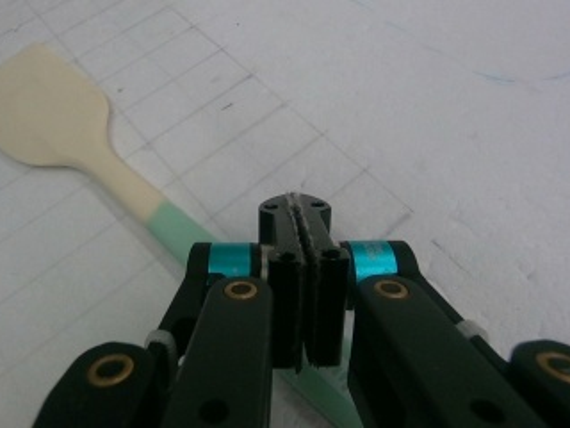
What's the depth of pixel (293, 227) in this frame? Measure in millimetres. That's 85 mm.
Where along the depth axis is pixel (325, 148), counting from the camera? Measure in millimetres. Estimated at 133 mm.
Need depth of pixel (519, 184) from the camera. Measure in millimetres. Around 127 mm.
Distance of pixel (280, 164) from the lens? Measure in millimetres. 131 mm or so.
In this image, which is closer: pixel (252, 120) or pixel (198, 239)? That would be pixel (198, 239).
